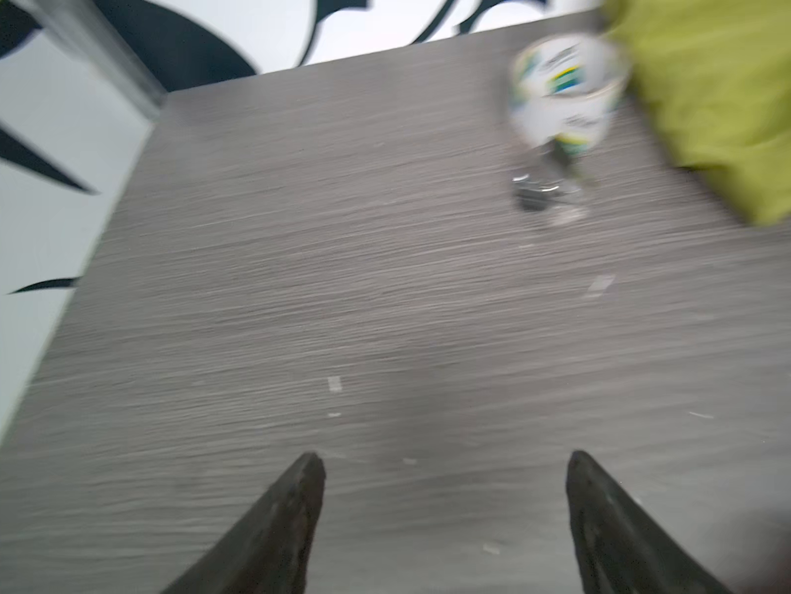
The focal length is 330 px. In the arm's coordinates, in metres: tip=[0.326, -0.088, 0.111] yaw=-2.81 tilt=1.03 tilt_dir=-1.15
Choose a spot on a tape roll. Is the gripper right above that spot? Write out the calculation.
Tape roll: at (572, 71)
Spot straight below the gripper: (463, 491)
Error right in the picture ≈ 0.116 m
Error up in the picture ≈ 0.305 m
Picture right, in the arm's axes = (cos(yaw), sin(yaw)) = (cos(-2.81), sin(-2.81)) = (-0.946, -0.326)
Picture up, in the arm's axes = (-sin(yaw), cos(yaw)) = (0.326, -0.946)
Move = error right * picture right + error up * picture up = 0.116 * (-0.946, -0.326) + 0.305 * (0.326, -0.946) = (-0.010, -0.326) m
Target = tip + move = (0.326, -0.088) + (-0.010, -0.326) = (0.316, -0.414) m
Length of the move = sqrt((-0.010)^2 + (-0.326)^2) = 0.326 m
Lined up (within 0.02 m)? 0.326 >= 0.02, so no
